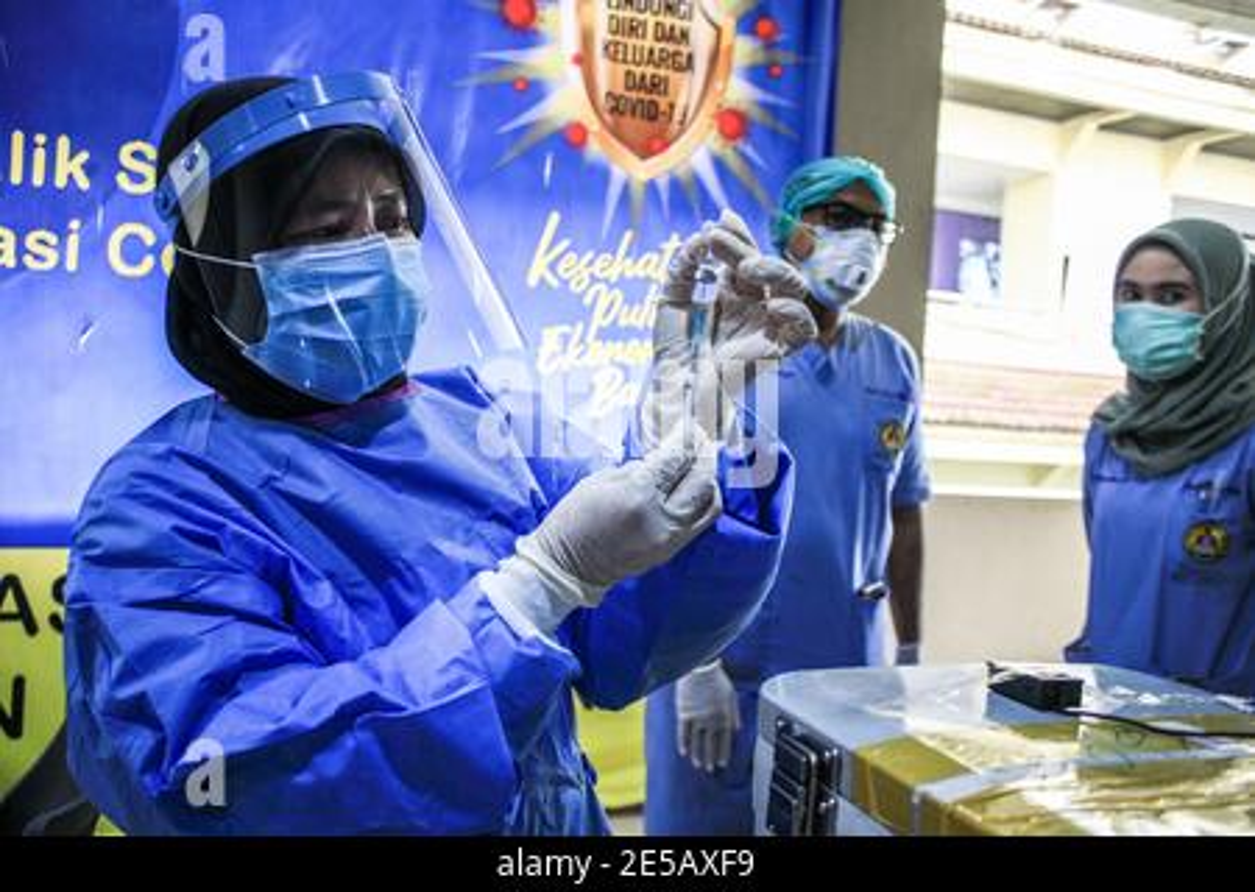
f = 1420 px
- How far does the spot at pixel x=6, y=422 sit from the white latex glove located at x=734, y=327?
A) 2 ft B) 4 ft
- A
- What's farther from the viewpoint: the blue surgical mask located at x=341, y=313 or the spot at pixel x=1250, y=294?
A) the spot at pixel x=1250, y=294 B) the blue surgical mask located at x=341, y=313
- A
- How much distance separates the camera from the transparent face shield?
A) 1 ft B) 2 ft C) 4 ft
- C
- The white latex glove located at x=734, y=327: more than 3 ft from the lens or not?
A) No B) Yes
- B
